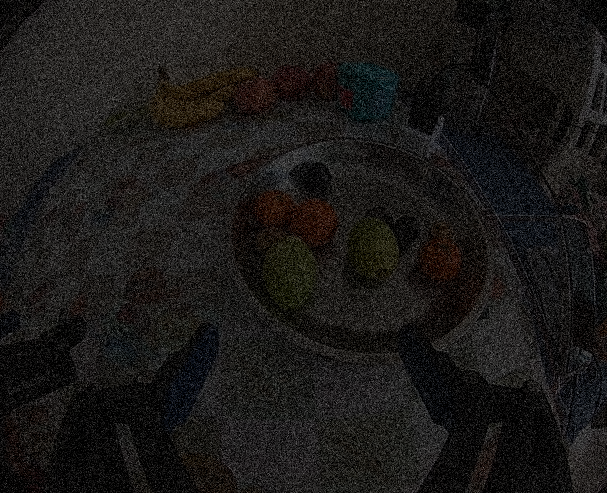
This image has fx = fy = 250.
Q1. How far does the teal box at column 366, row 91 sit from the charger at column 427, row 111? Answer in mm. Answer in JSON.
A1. {"result_mm": 96}

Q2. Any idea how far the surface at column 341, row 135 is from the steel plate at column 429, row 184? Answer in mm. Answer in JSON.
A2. {"result_mm": 147}

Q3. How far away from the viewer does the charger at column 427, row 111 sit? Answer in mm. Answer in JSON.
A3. {"result_mm": 254}

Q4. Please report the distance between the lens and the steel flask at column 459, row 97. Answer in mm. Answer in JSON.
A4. {"result_mm": 318}

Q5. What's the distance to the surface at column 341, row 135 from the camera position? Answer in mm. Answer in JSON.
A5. {"result_mm": 321}

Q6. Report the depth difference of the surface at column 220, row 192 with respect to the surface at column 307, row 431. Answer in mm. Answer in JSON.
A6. {"result_mm": 132}

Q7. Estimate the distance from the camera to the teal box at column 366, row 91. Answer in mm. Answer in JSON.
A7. {"result_mm": 301}

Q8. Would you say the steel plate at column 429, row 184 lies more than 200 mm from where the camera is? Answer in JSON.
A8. {"result": true}

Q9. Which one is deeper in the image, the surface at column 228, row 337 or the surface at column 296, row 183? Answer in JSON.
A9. {"result": "surface at column 296, row 183"}

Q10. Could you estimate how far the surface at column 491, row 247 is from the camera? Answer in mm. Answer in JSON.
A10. {"result_mm": 170}

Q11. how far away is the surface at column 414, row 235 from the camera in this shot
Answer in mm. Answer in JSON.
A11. {"result_mm": 198}

